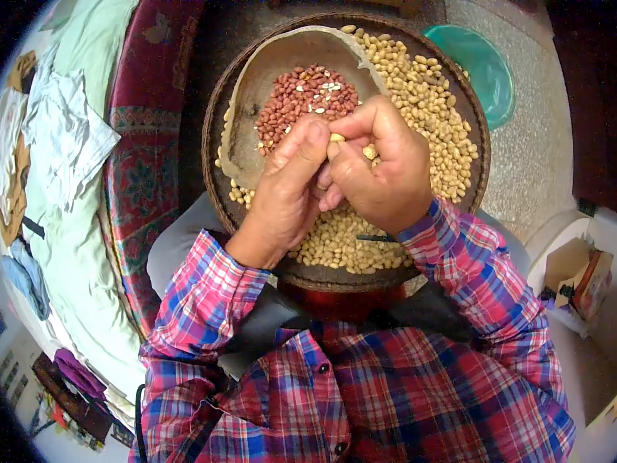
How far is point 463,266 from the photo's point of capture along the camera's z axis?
18.2cm

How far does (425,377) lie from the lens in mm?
186

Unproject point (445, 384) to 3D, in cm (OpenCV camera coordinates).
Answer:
(13.2, 15.3, 16.8)

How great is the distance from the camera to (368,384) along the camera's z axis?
7.67 inches

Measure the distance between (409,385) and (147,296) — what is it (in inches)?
15.38

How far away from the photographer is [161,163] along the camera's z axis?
0.338m

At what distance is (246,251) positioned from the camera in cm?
21.1

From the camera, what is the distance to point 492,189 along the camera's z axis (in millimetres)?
627

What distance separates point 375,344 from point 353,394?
8.8 cm

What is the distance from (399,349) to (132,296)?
15.68 inches

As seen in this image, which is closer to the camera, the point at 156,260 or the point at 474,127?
the point at 156,260

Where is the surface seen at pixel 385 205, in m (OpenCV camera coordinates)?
(0.055, -0.019, 0.162)

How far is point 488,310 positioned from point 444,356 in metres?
0.069

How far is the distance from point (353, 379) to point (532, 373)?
196mm

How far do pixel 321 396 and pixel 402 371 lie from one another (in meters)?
0.091

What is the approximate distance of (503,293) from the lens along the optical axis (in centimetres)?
17.7

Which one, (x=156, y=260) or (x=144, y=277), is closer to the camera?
(x=156, y=260)

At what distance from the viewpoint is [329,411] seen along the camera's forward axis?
0.164 metres

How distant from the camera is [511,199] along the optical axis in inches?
24.71

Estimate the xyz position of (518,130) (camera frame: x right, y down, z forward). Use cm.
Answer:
(73.3, -37.2, 53.1)
